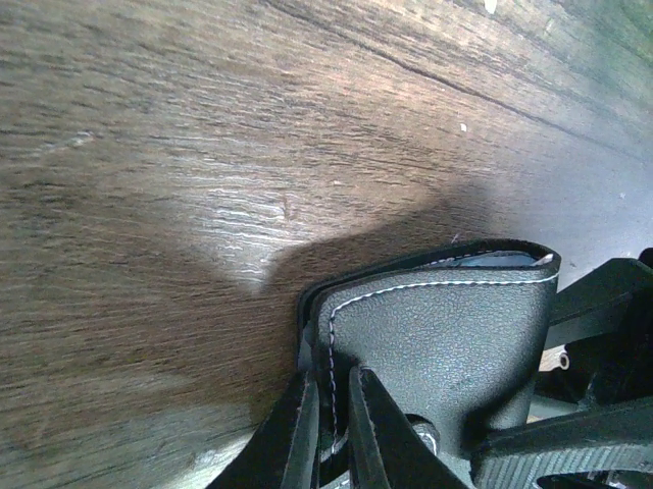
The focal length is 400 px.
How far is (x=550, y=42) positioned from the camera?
121 mm

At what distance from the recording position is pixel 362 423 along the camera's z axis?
0.220 ft

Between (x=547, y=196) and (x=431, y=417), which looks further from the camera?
(x=547, y=196)

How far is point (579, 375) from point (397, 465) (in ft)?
0.416

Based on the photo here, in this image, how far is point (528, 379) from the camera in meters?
0.111

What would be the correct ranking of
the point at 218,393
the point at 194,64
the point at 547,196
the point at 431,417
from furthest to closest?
1. the point at 547,196
2. the point at 431,417
3. the point at 218,393
4. the point at 194,64

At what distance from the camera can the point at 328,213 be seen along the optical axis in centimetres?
8.7

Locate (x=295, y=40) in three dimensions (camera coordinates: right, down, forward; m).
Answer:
(-0.006, -0.037, 0.070)

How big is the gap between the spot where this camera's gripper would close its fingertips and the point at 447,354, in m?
0.030

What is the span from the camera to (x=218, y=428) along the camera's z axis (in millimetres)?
87

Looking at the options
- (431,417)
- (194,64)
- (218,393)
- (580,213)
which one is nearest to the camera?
(194,64)

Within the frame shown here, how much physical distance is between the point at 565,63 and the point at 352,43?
3.66 inches

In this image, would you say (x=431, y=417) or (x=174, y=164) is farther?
(x=431, y=417)

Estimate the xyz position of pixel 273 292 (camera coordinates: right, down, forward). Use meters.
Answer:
(-0.012, 0.010, 0.085)

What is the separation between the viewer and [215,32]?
62mm

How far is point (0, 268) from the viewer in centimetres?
5.4

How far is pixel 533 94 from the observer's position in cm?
12.4

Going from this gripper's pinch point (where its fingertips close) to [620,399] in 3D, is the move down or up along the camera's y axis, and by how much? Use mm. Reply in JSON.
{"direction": "down", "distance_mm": 20}

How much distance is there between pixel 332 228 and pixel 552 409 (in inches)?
4.64

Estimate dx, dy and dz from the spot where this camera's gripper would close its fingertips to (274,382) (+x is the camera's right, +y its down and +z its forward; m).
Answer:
(-0.014, -0.003, -0.002)

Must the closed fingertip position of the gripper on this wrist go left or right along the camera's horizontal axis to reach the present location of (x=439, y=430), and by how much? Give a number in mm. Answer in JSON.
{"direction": "right", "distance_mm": 29}

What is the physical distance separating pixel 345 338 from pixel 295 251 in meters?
0.022

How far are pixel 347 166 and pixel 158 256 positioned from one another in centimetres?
4.2

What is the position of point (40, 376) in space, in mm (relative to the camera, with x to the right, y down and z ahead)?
(-45, 20, 61)

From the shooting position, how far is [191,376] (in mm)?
78

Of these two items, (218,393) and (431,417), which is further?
(431,417)

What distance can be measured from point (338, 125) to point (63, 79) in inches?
1.86
